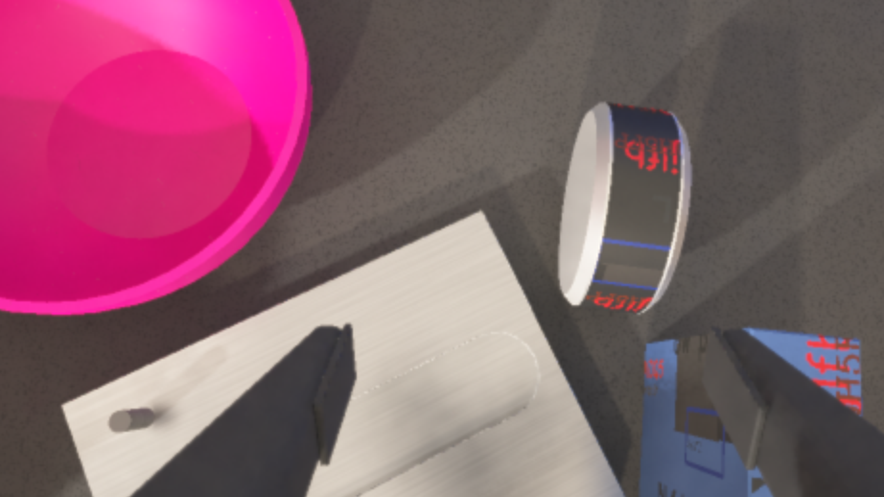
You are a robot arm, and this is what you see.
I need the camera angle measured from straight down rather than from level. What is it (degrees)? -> 11
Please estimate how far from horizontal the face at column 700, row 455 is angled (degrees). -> 90
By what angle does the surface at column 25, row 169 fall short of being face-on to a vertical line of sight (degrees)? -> 37
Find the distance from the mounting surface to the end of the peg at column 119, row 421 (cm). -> 2
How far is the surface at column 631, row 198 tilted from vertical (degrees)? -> 79
